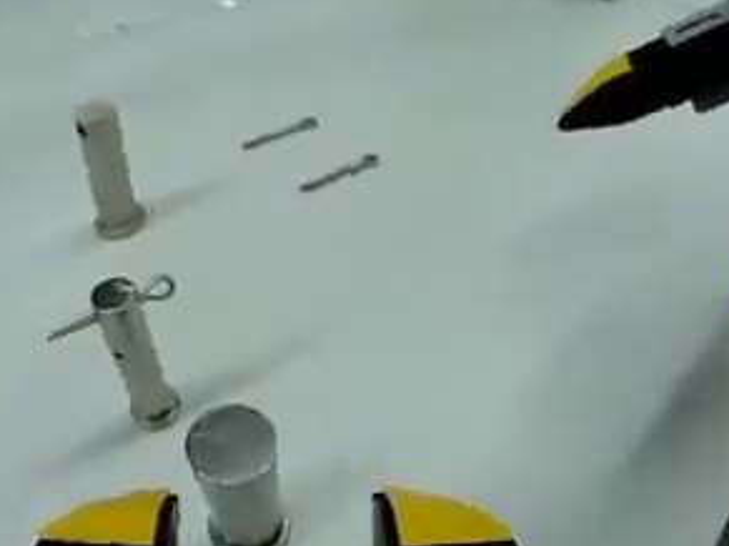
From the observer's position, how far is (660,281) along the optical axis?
0.26 metres

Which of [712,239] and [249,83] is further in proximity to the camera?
[249,83]

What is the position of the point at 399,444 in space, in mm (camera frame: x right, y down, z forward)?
(14, 60, 181)

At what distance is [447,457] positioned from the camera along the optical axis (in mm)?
179

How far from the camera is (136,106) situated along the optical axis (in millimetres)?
327

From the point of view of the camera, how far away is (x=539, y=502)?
0.17 meters

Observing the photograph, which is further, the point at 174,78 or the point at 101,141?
the point at 174,78

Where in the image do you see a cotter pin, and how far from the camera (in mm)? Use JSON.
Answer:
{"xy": [111, 309], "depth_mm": 129}

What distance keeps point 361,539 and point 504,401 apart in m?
0.08

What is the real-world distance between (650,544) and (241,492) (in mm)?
154

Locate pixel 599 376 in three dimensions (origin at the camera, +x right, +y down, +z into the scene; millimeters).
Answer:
(103, 44, 210)

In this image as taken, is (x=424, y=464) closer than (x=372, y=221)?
Yes

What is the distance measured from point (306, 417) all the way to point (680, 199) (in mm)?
291

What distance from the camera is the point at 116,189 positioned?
0.22 metres

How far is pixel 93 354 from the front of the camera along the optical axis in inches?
7.46

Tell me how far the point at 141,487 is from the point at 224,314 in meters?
0.08

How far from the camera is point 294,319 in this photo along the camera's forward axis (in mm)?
215

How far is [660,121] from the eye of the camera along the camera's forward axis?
0.40 meters
